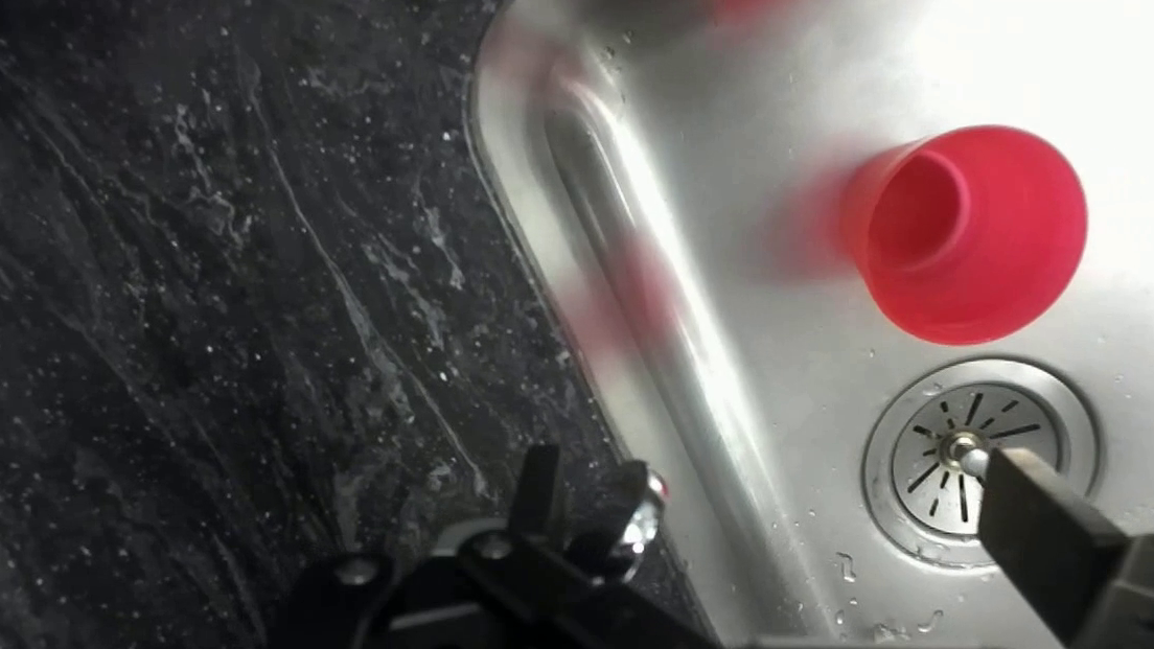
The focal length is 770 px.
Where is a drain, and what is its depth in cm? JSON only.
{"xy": [989, 403], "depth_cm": 39.2}
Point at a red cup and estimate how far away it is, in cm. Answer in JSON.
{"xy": [966, 212], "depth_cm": 34.2}
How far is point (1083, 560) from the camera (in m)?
0.127
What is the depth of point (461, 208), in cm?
21.8
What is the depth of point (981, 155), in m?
0.302
